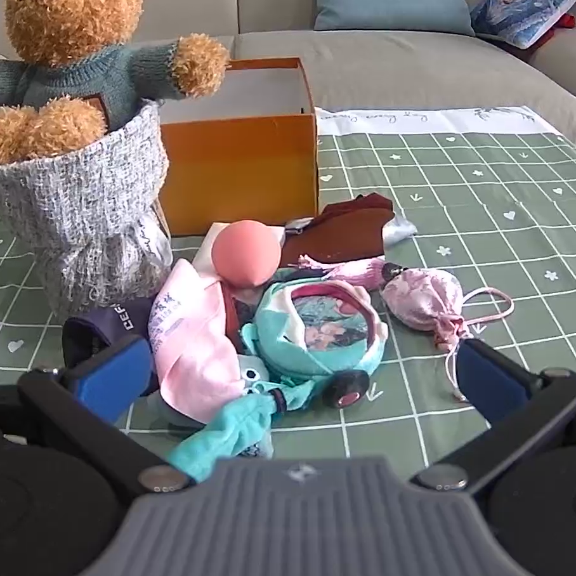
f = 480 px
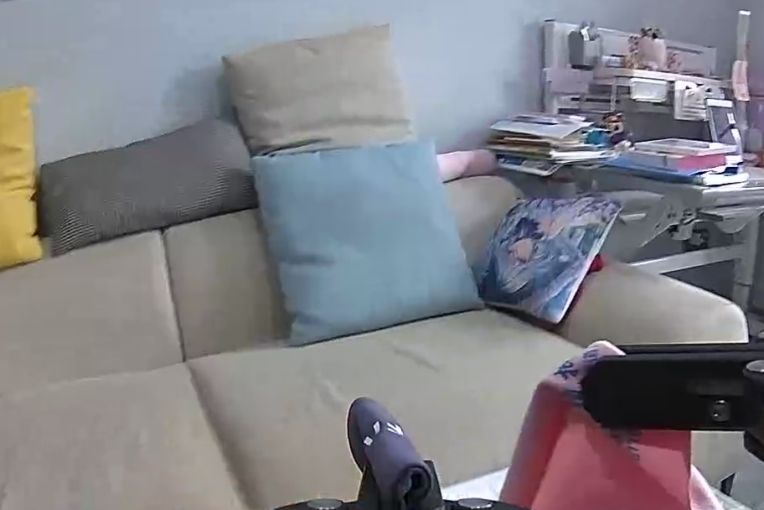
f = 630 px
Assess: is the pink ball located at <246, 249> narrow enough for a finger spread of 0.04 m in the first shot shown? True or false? false
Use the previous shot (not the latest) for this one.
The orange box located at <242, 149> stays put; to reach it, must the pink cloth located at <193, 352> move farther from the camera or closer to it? farther
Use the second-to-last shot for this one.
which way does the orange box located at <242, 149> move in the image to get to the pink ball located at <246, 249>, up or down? down
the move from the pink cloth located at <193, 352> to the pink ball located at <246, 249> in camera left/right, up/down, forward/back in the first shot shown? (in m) 0.024 m to the right, then 0.059 m up, then 0.073 m forward
